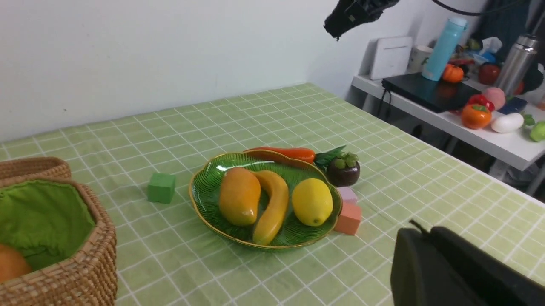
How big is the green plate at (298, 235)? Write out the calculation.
Actual span: about 23.8 cm
Edge pixels: (193, 176), (335, 224)
Span in pixels = sqrt((335 - 193)^2 + (224 - 176)^2) = 150 px
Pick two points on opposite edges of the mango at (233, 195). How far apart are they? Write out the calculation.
Actual span: about 6.1 cm
Edge pixels: (220, 194), (258, 199)
Span in pixels = sqrt((258 - 220)^2 + (199 - 194)^2) = 38 px
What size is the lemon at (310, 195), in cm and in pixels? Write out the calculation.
Actual span: about 7.8 cm
Edge pixels: (307, 178), (317, 225)
Span in pixels = sqrt((317 - 307)^2 + (225 - 178)^2) = 48 px
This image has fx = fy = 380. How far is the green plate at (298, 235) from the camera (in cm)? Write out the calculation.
Distance from the camera = focal length * actual span / span in pixels = 380 * 23.8 / 150 = 60.3 cm
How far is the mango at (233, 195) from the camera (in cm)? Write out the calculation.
Distance from the camera = focal length * actual span / span in pixels = 380 * 6.1 / 38 = 61.0 cm
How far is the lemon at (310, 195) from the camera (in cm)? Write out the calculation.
Distance from the camera = focal length * actual span / span in pixels = 380 * 7.8 / 48 = 61.8 cm
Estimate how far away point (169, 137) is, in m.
0.783
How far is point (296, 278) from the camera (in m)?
0.546
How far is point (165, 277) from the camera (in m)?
0.503
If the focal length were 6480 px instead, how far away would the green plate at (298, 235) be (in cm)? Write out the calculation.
Distance from the camera = focal length * actual span / span in pixels = 6480 * 23.8 / 150 = 1028.2 cm
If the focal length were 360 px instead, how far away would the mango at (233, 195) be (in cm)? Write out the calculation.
Distance from the camera = focal length * actual span / span in pixels = 360 * 6.1 / 38 = 57.8 cm
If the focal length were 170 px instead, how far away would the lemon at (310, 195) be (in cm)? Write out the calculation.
Distance from the camera = focal length * actual span / span in pixels = 170 * 7.8 / 48 = 27.6 cm
